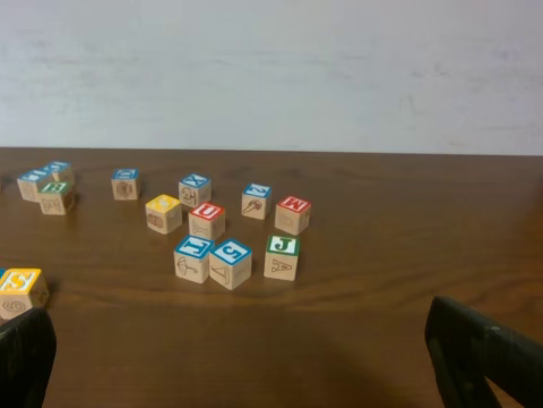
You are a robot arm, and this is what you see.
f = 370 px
Operator: Which one is closer to the lens, the spot at (36, 91) or the spot at (172, 226), in this image?
Robot: The spot at (172, 226)
Operator: Check the photo: how much farther is the spot at (308, 156) than the spot at (372, 356) in m? Round it.
Robot: 0.32 metres
Operator: Say which is nearer to the lens: the spot at (106, 248) or the spot at (192, 137).
Robot: The spot at (106, 248)
